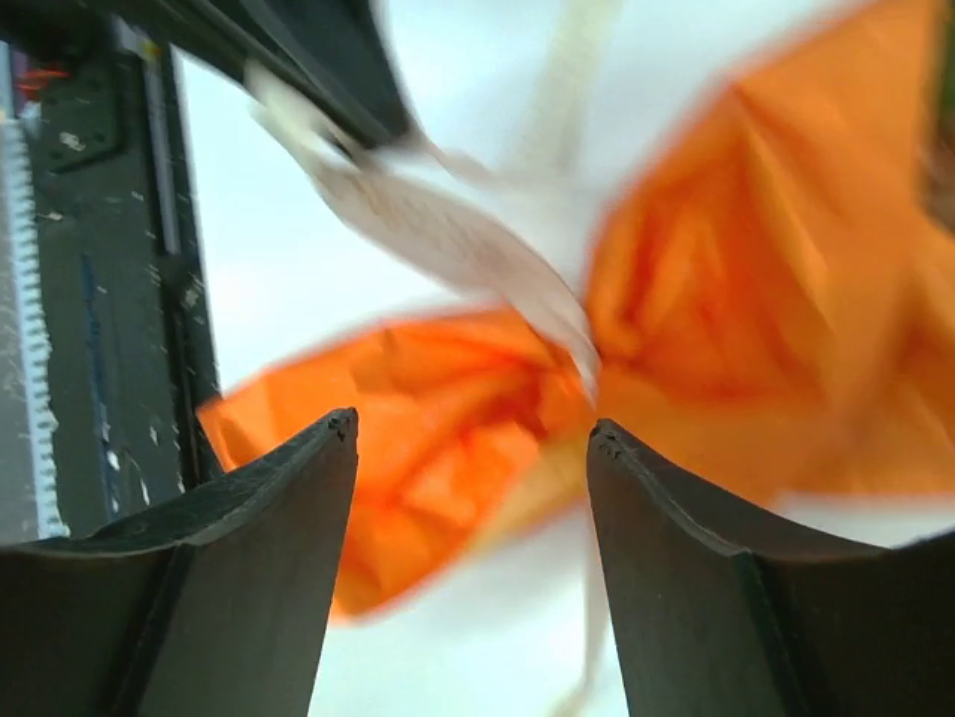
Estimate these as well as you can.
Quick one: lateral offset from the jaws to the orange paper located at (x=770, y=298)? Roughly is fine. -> Right: 99 mm
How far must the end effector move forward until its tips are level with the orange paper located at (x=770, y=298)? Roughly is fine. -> About 58 mm
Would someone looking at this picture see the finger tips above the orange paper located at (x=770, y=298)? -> No
